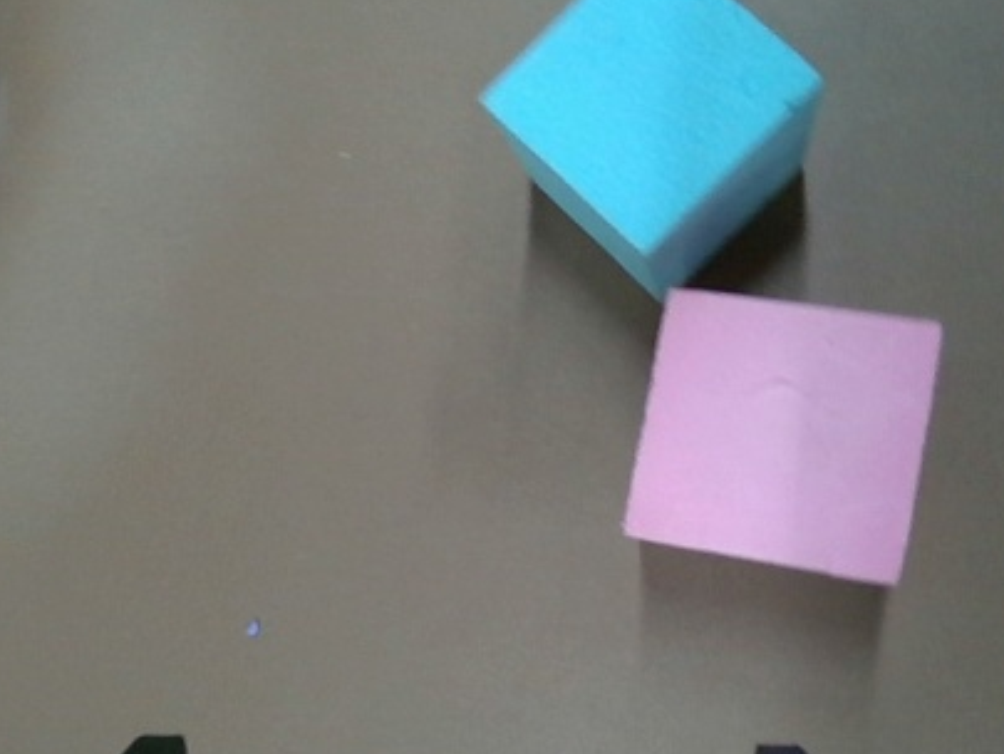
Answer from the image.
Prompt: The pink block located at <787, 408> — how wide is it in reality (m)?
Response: 0.062 m

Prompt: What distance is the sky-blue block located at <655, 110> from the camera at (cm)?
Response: 23.1 cm

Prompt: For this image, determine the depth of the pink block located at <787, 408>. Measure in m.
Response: 0.222 m

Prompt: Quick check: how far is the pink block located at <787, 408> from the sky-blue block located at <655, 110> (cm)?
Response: 7.8 cm

